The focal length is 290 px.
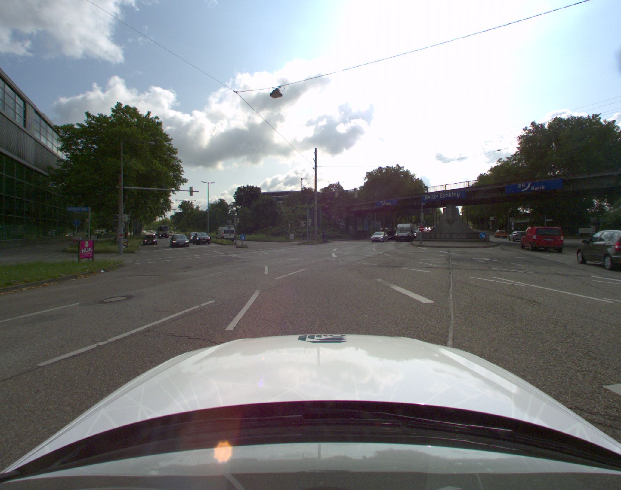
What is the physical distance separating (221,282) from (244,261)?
32.8 feet

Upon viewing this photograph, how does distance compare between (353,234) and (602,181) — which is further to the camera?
(353,234)

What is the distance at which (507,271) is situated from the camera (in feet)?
38.0

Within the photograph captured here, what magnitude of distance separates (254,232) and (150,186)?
42646 mm

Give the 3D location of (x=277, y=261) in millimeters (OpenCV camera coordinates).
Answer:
(-2157, 1053, 19587)

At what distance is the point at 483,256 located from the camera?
19163 millimetres

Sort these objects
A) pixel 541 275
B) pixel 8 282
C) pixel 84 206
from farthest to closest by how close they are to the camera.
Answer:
pixel 84 206
pixel 8 282
pixel 541 275

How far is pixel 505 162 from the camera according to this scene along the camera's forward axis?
6379 centimetres

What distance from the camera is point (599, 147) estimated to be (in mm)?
48883

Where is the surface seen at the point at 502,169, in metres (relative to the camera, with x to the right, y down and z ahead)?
(42.34, -16.42, 62.12)

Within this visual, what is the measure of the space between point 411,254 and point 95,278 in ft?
62.3

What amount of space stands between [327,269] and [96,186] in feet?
89.7

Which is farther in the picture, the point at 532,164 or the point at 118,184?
the point at 532,164

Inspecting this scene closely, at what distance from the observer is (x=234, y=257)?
2517 centimetres

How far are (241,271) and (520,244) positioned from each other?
2292cm

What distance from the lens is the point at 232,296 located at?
26.3 ft

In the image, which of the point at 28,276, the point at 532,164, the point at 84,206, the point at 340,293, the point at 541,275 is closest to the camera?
the point at 340,293

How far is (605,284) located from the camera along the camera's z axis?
848cm

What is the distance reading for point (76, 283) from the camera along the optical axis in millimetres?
12098

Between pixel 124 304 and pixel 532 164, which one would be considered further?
pixel 532 164

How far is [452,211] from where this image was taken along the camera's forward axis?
38006 millimetres

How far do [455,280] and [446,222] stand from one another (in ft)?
106

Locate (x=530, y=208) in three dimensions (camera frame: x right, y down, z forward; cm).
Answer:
(4086, -681, 5269)
